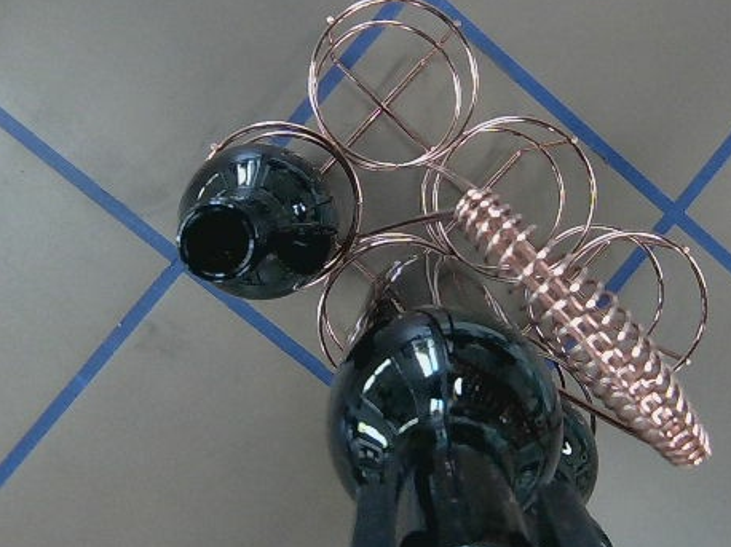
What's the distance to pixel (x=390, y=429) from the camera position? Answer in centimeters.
I'd estimate 20.4 centimeters.
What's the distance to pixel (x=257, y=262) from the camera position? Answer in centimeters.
I'd estimate 24.6 centimeters.
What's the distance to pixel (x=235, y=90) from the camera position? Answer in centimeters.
I'd estimate 48.7 centimeters.
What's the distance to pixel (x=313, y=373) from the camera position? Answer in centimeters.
I'd estimate 50.7 centimeters.
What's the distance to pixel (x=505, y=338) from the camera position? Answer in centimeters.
I'd estimate 22.1 centimeters.
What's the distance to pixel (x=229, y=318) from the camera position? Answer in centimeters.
I'd estimate 50.3 centimeters.
